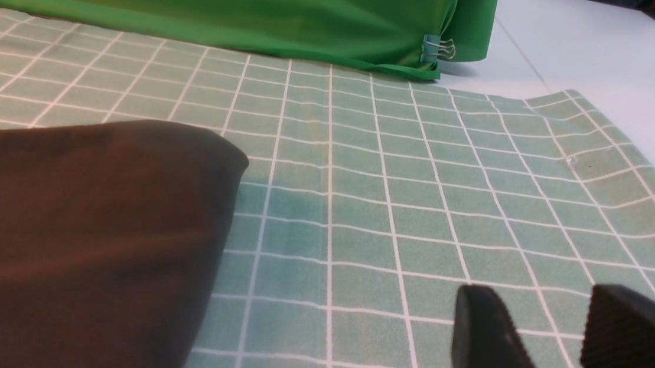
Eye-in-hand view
From this vantage point, how far off is pixel <202, 98>, in mm? Tell me briefly.
=> I'd say 516 millimetres.
Checking: how far is pixel <78, 333> from pixel <614, 128>, in mm? Tell me briefly.
=> Somewhere around 512 millimetres.
What's the camera depth reading for pixel <425, 222>, in mm? Tell me briefly.
=> Around 402 millimetres.
Please report the distance between the lens and pixel <311, 55>. Use mm. Tell me briefly.
=> Roughly 627 millimetres.
